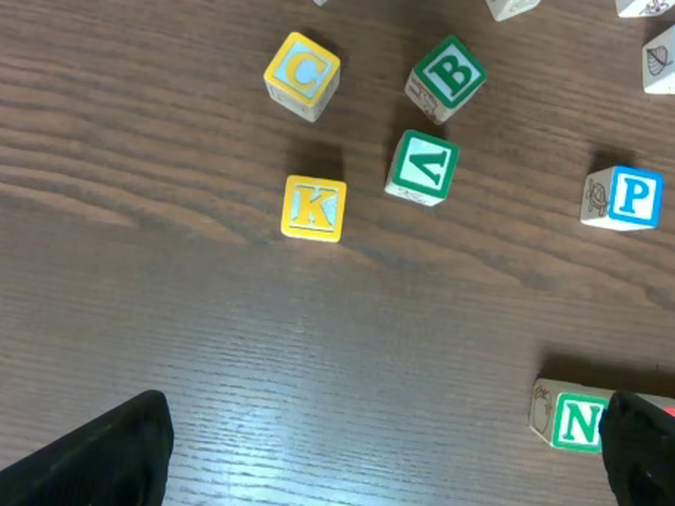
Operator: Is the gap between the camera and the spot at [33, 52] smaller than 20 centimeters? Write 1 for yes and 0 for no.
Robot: 0
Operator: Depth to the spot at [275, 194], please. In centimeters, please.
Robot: It's 27.3 centimeters away.
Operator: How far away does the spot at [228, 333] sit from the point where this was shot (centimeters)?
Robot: The camera is 27.1 centimeters from the spot at [228, 333].
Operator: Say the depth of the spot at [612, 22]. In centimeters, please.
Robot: Approximately 27.8 centimeters.
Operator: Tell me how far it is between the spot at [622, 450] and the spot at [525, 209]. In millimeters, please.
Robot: About 210 millimeters.
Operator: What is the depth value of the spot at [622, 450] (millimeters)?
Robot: The camera is 84 millimeters from the spot at [622, 450].
